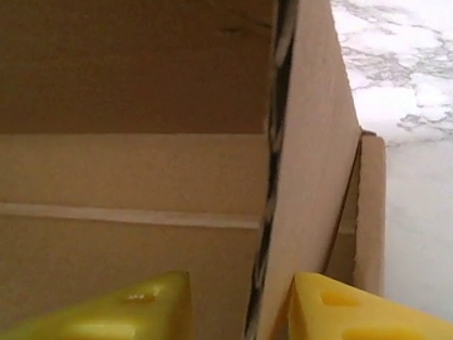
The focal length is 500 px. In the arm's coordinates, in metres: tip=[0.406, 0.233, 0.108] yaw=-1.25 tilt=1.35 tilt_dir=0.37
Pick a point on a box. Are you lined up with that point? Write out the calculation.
Box: pixel (83, 9)
Spot straight below the gripper: below the picture
Error right in the picture ≈ -0.028 m
Error up in the picture ≈ 0.052 m
Picture right, in the arm's axes = (cos(yaw), sin(yaw)) = (cos(-1.25), sin(-1.25)) = (0.315, -0.949)
Picture up, in the arm's axes = (-sin(yaw), cos(yaw)) = (0.949, 0.315)
Move = error right × picture right + error up × picture up = -0.028 × (0.315, -0.949) + 0.052 × (0.949, 0.315) = (0.041, 0.043) m
New position = tip + move = (0.406, 0.233) + (0.041, 0.043) = (0.447, 0.276) m
Distance to move = √(0.041² + 0.043²) = 0.059 m
Lined up (within 0.02 m)? 0.059 ≥ 0.02, so no
